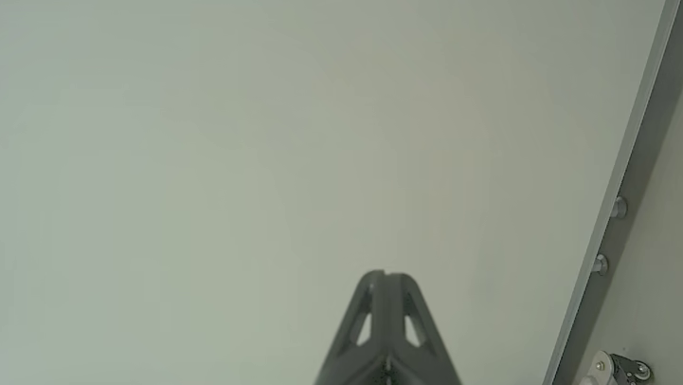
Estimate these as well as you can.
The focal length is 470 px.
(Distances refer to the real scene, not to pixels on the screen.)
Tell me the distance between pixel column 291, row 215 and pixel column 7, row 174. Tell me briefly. Close to 0.377 m.
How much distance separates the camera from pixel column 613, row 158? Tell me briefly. Close to 0.660 m.
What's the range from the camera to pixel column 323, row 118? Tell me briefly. Somewhere near 0.632 m.
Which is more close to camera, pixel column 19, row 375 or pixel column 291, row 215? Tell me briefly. Should be pixel column 291, row 215.
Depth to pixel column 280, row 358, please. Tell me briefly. Roughly 0.810 m from the viewpoint.
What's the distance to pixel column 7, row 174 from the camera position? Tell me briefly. Around 0.638 m.
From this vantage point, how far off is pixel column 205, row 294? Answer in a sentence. Pixel column 205, row 294 sits about 0.739 m away.
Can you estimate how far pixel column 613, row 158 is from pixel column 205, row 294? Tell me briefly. 0.654 m
